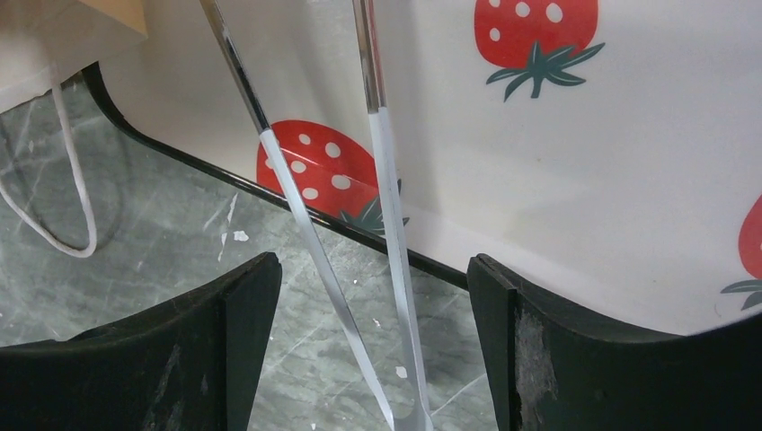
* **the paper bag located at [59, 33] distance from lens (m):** 0.205
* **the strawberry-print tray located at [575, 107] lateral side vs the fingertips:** right
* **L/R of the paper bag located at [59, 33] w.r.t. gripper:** left
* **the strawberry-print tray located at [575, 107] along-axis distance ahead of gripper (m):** 0.052
